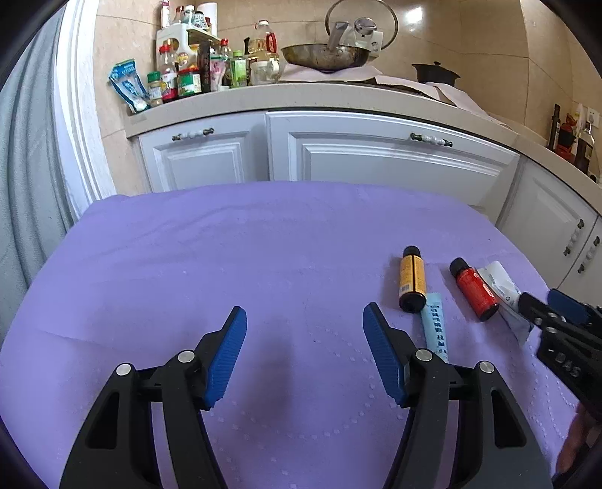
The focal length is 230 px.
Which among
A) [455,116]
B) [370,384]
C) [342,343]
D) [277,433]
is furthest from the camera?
[455,116]

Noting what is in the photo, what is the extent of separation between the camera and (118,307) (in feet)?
0.553

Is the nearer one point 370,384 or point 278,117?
point 370,384

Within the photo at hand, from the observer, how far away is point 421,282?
0.175 metres

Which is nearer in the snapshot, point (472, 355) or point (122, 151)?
point (472, 355)

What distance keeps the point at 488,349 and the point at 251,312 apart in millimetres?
208

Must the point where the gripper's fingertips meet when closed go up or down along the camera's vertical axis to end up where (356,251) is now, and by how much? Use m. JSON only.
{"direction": "up", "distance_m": 0.036}

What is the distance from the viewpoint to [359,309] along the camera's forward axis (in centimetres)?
18.0

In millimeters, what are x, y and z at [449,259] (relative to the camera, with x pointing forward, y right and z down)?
(226, 165, 8)

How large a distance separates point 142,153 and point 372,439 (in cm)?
75.9

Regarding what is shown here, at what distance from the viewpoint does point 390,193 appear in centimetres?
34.0

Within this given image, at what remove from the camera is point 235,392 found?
12.6 centimetres

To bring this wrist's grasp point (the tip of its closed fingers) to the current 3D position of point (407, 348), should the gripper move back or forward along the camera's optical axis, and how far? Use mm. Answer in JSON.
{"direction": "back", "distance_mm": 53}

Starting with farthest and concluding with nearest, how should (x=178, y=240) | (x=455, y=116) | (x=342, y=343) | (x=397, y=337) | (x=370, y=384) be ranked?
(x=455, y=116) > (x=178, y=240) > (x=342, y=343) > (x=370, y=384) > (x=397, y=337)

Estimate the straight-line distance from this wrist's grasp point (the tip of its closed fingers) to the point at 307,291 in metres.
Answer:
0.065

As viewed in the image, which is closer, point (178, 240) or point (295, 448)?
point (295, 448)

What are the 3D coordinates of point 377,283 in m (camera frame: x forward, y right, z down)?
(0.201, 0.067, 0.028)

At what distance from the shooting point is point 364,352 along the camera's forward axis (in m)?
0.151

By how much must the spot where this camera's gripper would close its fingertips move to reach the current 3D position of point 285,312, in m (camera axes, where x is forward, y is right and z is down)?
(0.048, -0.014, 0.013)

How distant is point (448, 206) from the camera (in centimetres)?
32.1

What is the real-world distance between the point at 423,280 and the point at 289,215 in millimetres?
177

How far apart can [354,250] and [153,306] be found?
0.208m

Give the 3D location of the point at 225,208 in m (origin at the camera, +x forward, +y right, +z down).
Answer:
(0.300, -0.108, -0.060)

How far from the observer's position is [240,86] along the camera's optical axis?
1.951 ft

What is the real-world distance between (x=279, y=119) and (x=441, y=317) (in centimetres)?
47.4

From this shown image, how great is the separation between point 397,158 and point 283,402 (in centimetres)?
55.1

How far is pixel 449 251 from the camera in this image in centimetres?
23.6
